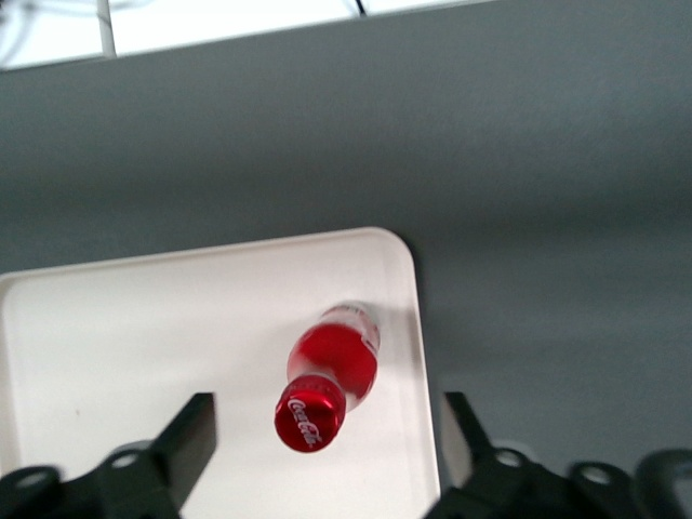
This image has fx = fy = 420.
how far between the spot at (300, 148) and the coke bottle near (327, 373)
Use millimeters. About 203 millimeters.
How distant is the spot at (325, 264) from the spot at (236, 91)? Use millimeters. About 167 millimeters.
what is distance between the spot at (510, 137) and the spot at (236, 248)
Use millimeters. About 246 millimeters.
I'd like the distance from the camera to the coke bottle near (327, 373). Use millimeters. About 225 millimeters.
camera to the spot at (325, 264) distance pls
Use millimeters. About 349 millimeters.
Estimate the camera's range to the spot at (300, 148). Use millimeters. About 351 millimeters.
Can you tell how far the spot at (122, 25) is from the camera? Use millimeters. About 361 millimeters.
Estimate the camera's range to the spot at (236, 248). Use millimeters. About 353 millimeters.
